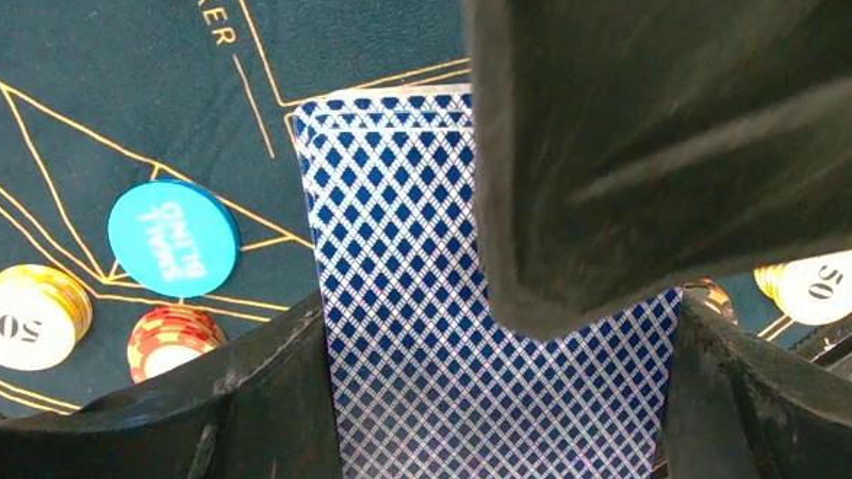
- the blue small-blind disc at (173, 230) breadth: 2.0 in.
